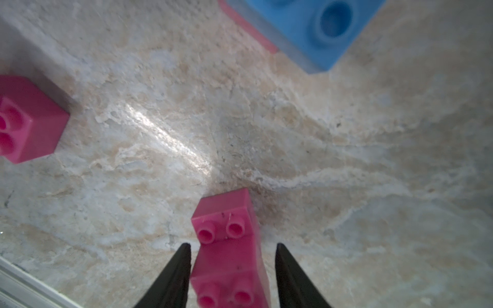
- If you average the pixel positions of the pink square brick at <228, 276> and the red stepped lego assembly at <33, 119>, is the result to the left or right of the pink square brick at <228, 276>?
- left
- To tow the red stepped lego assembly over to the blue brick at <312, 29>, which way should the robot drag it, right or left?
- right
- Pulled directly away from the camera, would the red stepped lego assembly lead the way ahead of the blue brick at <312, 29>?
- yes
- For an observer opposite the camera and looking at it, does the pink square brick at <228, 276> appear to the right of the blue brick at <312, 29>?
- yes
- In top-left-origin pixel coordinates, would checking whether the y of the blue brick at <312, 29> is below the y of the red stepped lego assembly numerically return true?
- yes
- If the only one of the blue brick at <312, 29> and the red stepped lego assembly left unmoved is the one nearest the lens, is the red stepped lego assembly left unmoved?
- no
